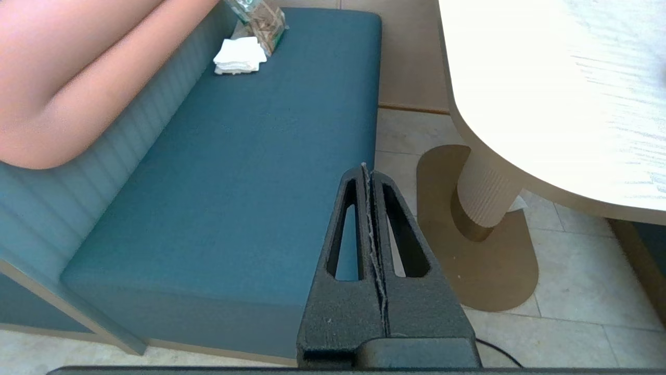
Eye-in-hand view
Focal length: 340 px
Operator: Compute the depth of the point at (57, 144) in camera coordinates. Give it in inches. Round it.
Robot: I'd estimate 20 inches.
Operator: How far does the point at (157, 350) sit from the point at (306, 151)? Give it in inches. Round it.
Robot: 25 inches or so.
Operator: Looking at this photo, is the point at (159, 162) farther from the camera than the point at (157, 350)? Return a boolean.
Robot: False
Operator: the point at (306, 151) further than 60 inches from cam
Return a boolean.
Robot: False
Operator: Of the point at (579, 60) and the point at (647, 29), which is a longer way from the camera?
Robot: I think the point at (647, 29).
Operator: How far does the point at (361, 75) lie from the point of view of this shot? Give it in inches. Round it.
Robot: I'd estimate 39 inches.
